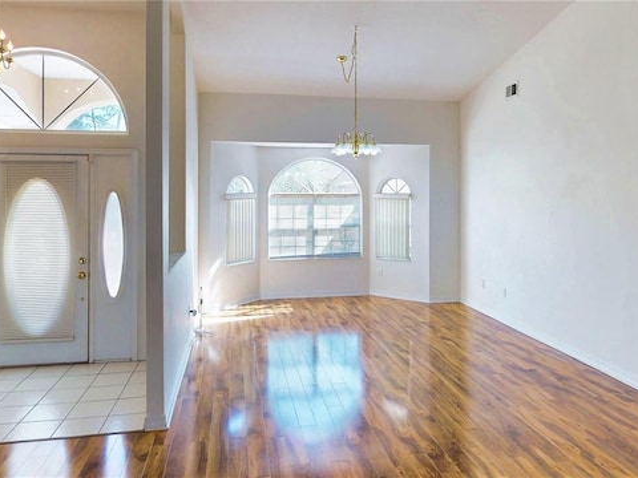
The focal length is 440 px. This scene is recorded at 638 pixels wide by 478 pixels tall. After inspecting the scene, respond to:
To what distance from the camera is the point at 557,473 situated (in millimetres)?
2515

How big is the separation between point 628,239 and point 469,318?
8.34 feet

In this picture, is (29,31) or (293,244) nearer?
(29,31)

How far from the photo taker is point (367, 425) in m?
3.05

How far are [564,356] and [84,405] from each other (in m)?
4.49

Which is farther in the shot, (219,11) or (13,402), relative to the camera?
(219,11)

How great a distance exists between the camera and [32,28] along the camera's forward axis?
4.17 metres

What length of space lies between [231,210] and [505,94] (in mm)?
4158

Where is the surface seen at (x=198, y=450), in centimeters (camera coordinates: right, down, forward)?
(-75, 131, 273)

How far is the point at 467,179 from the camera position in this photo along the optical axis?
22.4ft

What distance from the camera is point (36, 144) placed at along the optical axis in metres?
4.21

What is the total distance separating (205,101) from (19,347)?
151 inches

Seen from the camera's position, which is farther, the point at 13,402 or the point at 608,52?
the point at 608,52

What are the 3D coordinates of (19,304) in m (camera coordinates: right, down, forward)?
(-2.89, 0.63, 4.22)

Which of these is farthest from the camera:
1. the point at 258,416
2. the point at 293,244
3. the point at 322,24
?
the point at 293,244

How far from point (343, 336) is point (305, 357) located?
0.88 metres

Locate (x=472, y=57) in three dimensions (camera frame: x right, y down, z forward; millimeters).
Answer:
(1936, -2291, 5616)

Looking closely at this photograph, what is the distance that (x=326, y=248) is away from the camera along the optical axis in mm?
7765

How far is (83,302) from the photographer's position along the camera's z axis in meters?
4.32

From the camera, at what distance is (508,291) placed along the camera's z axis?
5796 millimetres

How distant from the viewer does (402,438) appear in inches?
113

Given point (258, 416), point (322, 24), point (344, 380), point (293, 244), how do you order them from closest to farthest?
point (258, 416)
point (344, 380)
point (322, 24)
point (293, 244)

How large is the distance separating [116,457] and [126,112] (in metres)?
3.15
